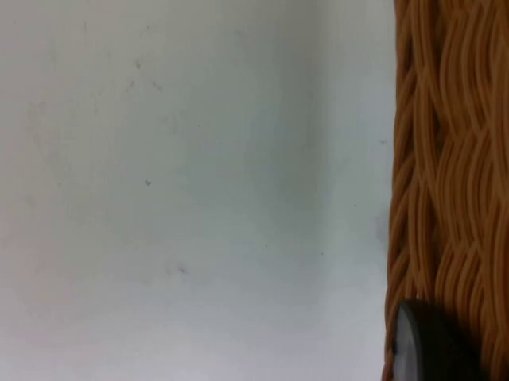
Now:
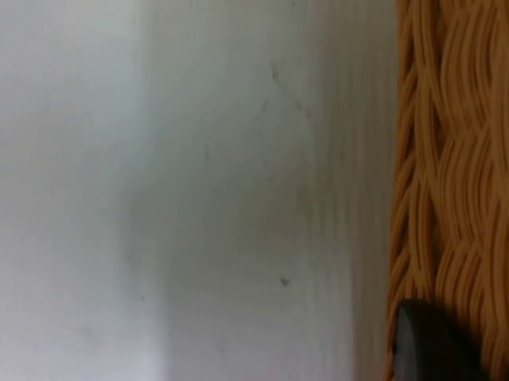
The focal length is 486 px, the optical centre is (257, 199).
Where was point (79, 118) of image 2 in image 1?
[21, 86]
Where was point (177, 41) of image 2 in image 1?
[75, 45]
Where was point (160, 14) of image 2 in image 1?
[65, 31]
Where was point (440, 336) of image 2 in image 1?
on the gripper
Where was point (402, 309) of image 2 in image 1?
on the gripper
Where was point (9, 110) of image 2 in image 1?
out of view
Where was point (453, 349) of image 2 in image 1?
on the gripper
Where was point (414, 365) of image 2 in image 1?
on the gripper
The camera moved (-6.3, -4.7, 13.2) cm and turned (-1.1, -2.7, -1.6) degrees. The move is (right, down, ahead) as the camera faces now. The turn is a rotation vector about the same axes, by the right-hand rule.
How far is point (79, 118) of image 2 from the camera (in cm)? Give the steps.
In image 1: (21, 86)
Lens distortion: small
Corrected for the turn = (21, 86) rotated by (1.1, 2.7, 1.6) degrees = (51, 72)
Parallax in y = 72 - 118 = -46 px
Pixels from centre = 72 - 199 = -127 px
Depth = (focal length * move down - pixels from centre * move ahead) / parallax = (486 * (-4.7) - (-127) * 13.2) / (-46) = (-2284.2 - (-1676.4)) / (-46) = -607.8 / (-46) = 13.2 cm
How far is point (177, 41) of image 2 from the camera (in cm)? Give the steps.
In image 1: (75, 45)
Lens distortion: small
Corrected for the turn = (75, 45) rotated by (1.1, 2.7, 1.6) degrees = (104, 33)
Parallax in x = 104 - 177 = -73 px
Pixels from centre = 104 - 257 = -153 px
Depth = (focal length * move right - pixels from centre * move ahead) / parallax = (486 * (-6.3) - (-153) * 13.2) / (-73) = (-3061.8 - (-2019.6)) / (-73) = -1042.2 / (-73) = 14.3 cm
